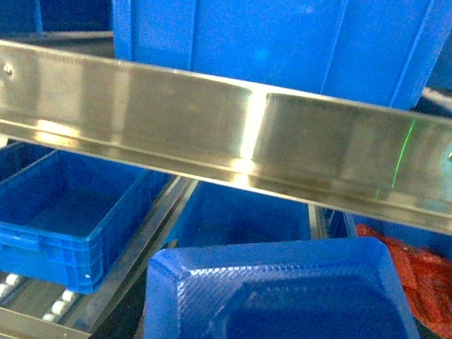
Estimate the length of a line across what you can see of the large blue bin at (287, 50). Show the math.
Actual size ~ 30.7 cm
Opposite edges: (115, 50), (439, 50)
Size in pixels = 439 - 115 = 324 px
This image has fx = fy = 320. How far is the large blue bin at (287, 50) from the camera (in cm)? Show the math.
Distance = focal length * actual size / size in pixels = 320 * 30.7 / 324 = 30.3 cm
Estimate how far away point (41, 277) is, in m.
0.726
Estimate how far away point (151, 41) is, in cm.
31.7
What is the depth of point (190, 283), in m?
0.066
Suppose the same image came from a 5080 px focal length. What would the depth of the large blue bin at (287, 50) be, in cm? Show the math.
Distance = focal length * actual size / size in pixels = 5080 * 30.7 / 324 = 481.3 cm
